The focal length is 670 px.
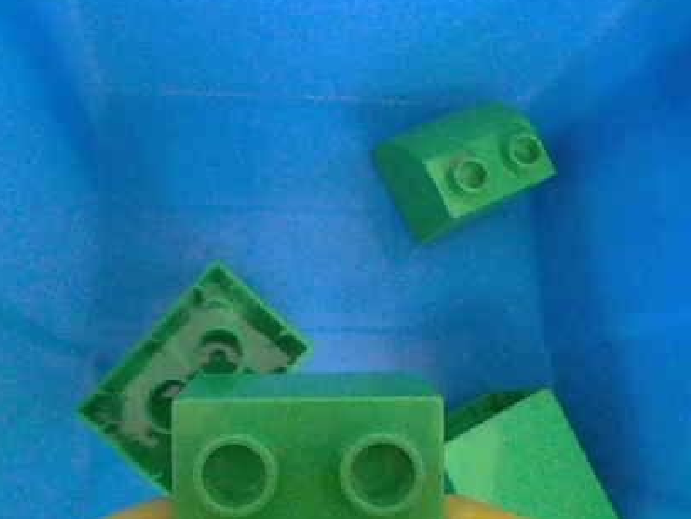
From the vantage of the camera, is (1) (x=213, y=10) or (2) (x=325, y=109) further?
(2) (x=325, y=109)

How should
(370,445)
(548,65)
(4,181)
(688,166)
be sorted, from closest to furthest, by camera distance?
(370,445), (4,181), (688,166), (548,65)

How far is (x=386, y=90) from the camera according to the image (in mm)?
183

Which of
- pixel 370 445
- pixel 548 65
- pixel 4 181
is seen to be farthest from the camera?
pixel 548 65

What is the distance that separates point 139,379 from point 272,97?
8.6 centimetres

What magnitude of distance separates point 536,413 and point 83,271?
11.2 cm

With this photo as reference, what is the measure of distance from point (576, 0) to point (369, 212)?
7.2cm

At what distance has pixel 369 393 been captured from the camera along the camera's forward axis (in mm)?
74

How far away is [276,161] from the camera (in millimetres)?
185

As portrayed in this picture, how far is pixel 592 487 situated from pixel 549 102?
10.0cm

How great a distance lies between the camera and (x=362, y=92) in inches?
7.22

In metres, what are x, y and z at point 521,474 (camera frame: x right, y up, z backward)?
(0.039, -0.048, -0.148)

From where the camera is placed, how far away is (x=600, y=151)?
0.169m

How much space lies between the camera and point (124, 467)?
0.525ft

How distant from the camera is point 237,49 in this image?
162mm

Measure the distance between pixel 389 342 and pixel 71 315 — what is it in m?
0.083

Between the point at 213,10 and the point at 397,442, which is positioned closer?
the point at 397,442

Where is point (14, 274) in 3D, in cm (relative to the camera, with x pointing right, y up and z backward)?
(-5.7, -0.3, -10.9)

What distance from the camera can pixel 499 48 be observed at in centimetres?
16.6

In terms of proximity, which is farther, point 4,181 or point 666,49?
point 666,49

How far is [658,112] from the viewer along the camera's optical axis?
14.9 centimetres

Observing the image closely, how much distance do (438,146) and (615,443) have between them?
83mm

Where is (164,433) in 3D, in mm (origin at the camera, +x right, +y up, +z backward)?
(-41, -39, -146)
